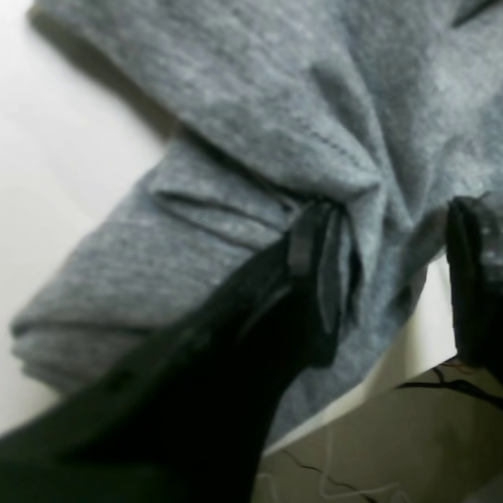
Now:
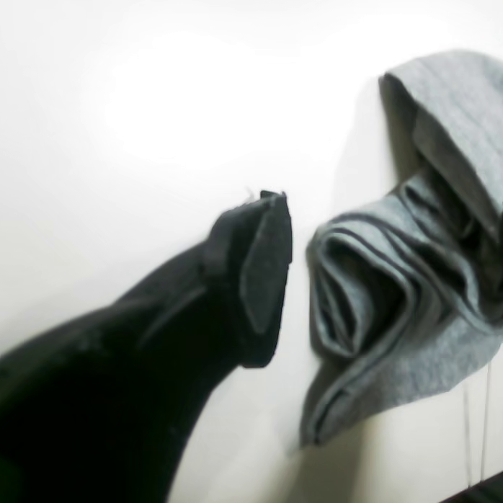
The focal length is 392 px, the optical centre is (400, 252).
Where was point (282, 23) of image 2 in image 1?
out of view
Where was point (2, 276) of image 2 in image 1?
out of view
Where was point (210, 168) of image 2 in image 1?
out of view
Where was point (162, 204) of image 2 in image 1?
out of view
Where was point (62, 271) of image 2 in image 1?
out of view
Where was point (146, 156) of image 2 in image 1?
out of view
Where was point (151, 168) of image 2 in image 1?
out of view
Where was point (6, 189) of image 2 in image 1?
out of view
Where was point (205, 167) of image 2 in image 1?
out of view
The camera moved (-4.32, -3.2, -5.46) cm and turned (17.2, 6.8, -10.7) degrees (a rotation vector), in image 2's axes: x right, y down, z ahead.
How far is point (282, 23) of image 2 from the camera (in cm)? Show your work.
In image 1: out of view, so can't triangulate
Depth by eye: about 13.1 cm
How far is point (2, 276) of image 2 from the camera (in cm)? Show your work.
In image 1: out of view, so can't triangulate
Depth by eye: about 9.3 cm
